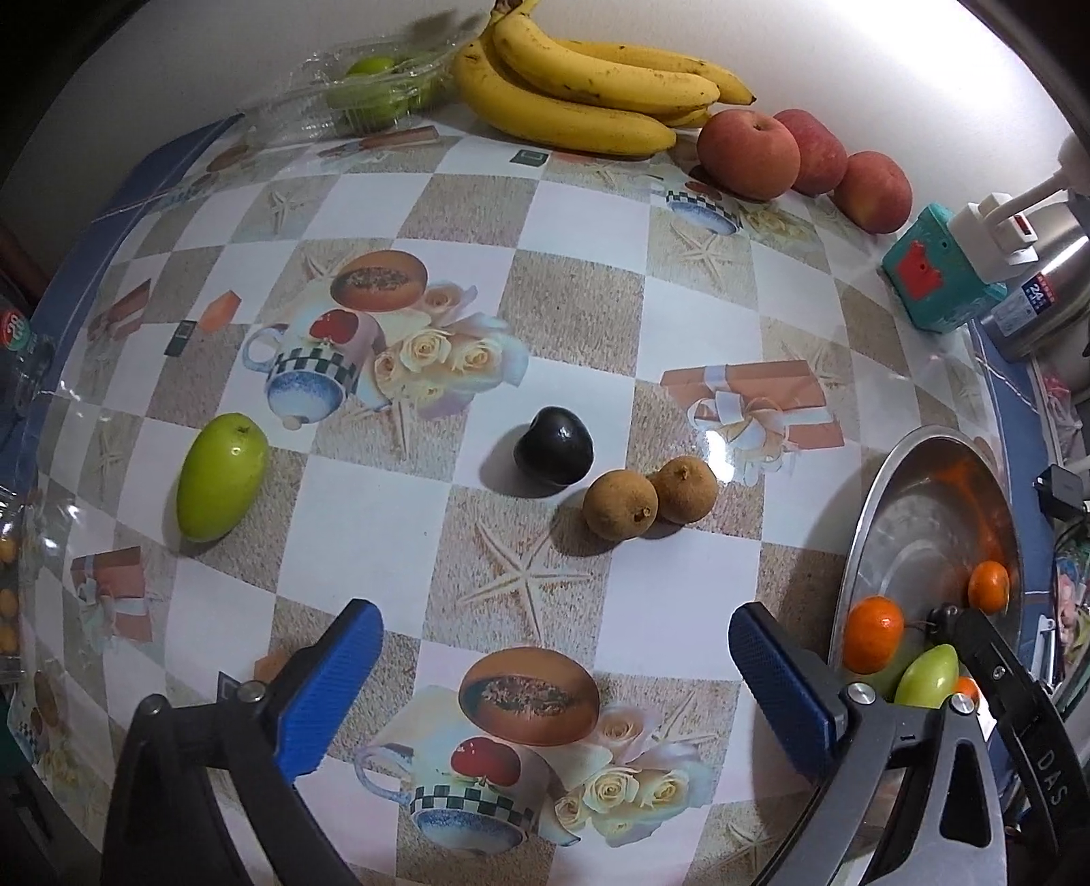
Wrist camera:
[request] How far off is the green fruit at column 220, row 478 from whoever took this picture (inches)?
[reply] 4.8 in
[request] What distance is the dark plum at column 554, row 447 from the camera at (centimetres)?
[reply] 14.6 cm
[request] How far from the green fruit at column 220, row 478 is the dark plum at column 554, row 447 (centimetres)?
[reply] 13.0 cm
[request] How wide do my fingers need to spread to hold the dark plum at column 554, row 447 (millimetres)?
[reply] 27 mm
